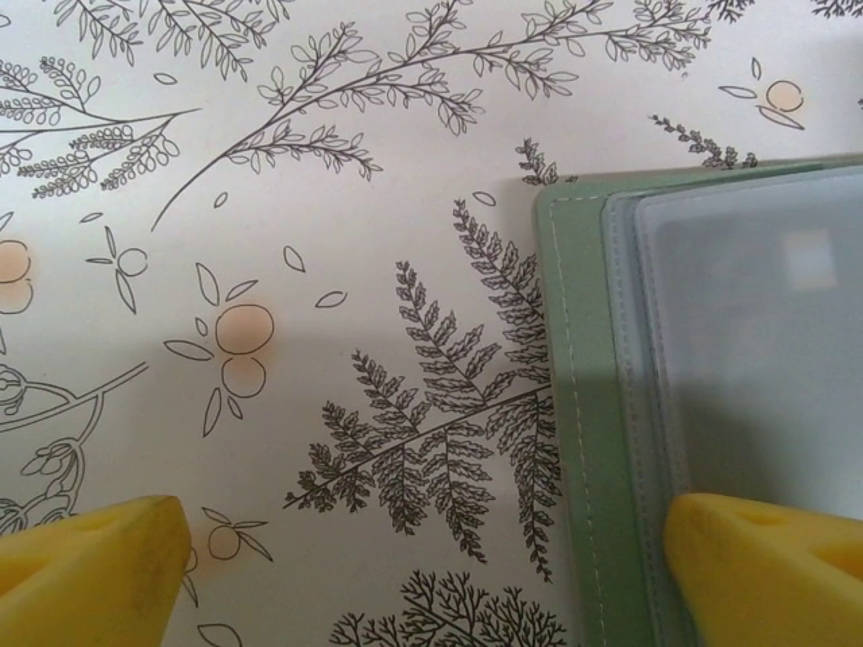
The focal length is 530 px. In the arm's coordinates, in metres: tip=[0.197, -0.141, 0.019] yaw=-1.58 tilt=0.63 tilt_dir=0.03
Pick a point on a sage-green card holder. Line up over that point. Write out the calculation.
Sage-green card holder: at (705, 290)
Where the gripper would land: (447, 507)
Error right in the picture ≈ 0.048 m
Error up in the picture ≈ 0.039 m
Picture right, in the arm's axes = (cos(yaw), sin(yaw)) = (cos(-1.58), sin(-1.58)) = (-0.009, -1.000)
Picture up, in the arm's axes = (-sin(yaw), cos(yaw)) = (1.000, -0.009)
Move = error right × picture right + error up × picture up = 0.048 × (-0.009, -1.000) + 0.039 × (1.000, -0.009) = (0.039, -0.048) m
Target = tip + move = (0.197, -0.141) + (0.039, -0.048) = (0.236, -0.189) m
Distance to move = √(0.039² + (-0.048)²) = 0.062 m
Lined up already (within 0.02 m)? 0.062 ≥ 0.02, so no
